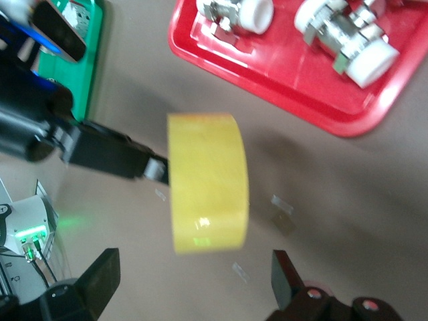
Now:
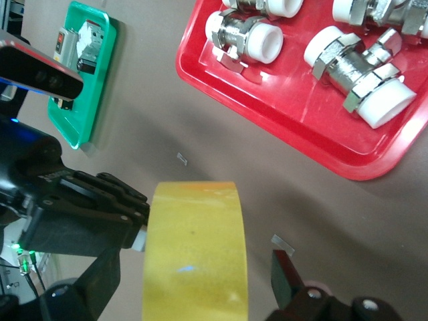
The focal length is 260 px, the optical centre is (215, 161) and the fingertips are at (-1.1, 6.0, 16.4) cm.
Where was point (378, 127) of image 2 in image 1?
[366, 85]
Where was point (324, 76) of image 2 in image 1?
[315, 41]
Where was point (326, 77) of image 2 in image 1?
[316, 42]
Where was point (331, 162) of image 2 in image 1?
[323, 122]
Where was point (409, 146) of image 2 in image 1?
[394, 102]
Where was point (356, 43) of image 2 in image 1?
[343, 8]
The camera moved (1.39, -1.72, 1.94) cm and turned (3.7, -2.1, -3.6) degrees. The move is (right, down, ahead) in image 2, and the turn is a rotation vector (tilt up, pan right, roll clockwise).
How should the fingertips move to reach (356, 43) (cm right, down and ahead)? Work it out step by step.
Match in image 1: (343, 8)
Lens distortion: small
With the camera's turn undone = (343, 8) rotated by (-3.7, 2.1, 3.6) degrees = (359, 36)
Parallax in y = 36 - 43 = -7 px, too small to triangulate
Depth by eye: about 22.6 cm
Right of the camera: about 12.4 cm
Down from the camera: about -10.4 cm
Offset = (right, down, depth) - fingertips = (12.4, -10.4, 22.6) - (-1.1, 6.0, 16.4) = (13.5, -16.4, 6.2) cm
Is that point where the fingertips would close? no
